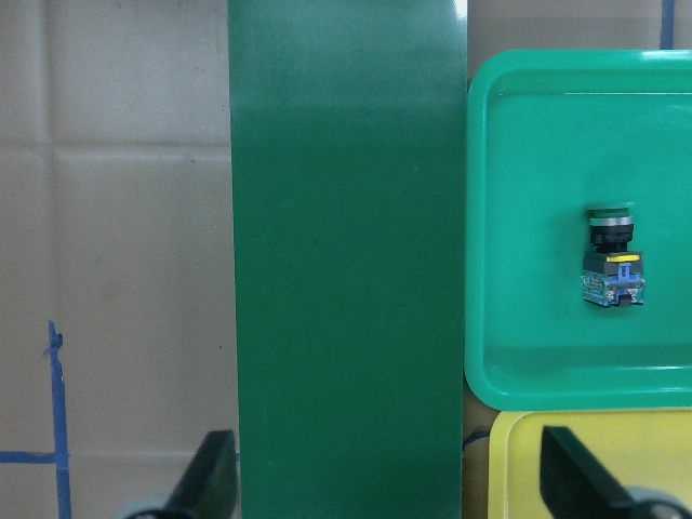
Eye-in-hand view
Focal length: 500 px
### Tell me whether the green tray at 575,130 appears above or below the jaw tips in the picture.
above

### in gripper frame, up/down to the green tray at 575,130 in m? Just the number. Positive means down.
-0.137

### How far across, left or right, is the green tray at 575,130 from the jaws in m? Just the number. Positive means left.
-0.164

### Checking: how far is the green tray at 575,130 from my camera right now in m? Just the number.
0.387

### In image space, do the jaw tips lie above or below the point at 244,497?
above

